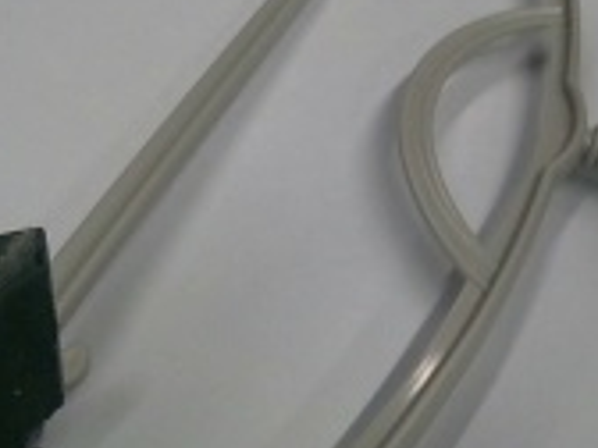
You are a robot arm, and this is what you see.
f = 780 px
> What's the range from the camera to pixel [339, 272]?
About 19.9 cm.
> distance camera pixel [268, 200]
I'd say 21.3 cm.
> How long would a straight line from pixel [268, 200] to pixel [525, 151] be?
Best guess: 8.2 cm.
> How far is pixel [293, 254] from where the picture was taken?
I'd say 20.2 cm.
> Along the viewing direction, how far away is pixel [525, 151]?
The depth is 23.2 cm.
